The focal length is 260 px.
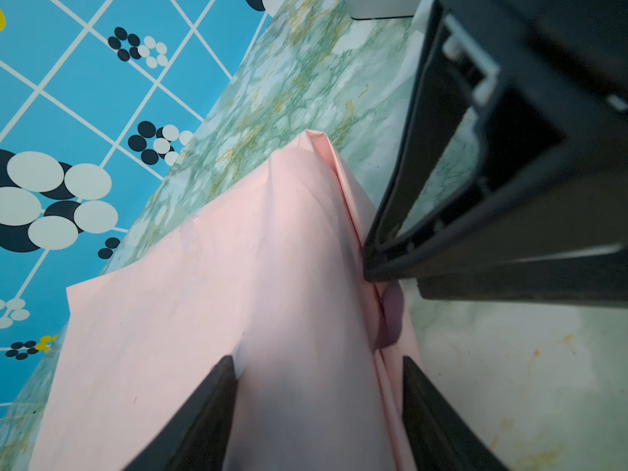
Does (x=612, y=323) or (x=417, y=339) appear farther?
(x=417, y=339)

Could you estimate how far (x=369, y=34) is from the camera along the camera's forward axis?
241 millimetres

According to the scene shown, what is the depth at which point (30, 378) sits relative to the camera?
1.445 ft

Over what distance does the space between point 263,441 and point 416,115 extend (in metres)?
0.106

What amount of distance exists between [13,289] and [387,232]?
59.6 cm

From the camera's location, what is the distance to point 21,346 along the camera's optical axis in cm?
46.3

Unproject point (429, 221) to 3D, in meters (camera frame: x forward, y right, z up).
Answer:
(0.069, 0.030, 0.004)

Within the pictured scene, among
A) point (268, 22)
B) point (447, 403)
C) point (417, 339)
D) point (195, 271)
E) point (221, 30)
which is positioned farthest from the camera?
point (268, 22)

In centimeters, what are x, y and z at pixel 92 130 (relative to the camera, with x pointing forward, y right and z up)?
(37.9, -32.6, 14.4)

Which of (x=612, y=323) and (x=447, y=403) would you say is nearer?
(x=447, y=403)

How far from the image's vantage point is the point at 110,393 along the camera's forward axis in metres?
0.159

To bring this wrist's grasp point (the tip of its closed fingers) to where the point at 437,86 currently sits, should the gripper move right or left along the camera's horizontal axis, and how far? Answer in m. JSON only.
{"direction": "right", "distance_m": 0.034}

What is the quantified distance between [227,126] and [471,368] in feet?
1.163

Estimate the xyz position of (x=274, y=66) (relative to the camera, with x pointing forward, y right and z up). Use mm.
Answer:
(332, -52, 207)

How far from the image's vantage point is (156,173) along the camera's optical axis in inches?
17.70

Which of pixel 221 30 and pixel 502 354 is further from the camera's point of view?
pixel 221 30

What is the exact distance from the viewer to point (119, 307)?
18.9 centimetres

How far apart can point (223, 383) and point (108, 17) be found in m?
0.467

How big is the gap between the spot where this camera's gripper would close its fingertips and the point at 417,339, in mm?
65

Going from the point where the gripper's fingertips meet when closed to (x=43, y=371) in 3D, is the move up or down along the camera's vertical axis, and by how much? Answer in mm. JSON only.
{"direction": "down", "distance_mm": 148}

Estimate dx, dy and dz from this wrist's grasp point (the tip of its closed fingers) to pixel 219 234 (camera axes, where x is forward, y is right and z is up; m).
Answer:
(0.059, -0.055, 0.046)

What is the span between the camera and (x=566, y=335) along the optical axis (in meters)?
0.106

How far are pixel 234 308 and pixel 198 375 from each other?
0.034m

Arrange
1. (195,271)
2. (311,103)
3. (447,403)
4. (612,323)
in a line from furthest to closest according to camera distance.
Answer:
(311,103), (195,271), (612,323), (447,403)

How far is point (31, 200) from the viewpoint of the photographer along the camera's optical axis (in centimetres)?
38.1

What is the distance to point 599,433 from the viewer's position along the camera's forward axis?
0.094 meters
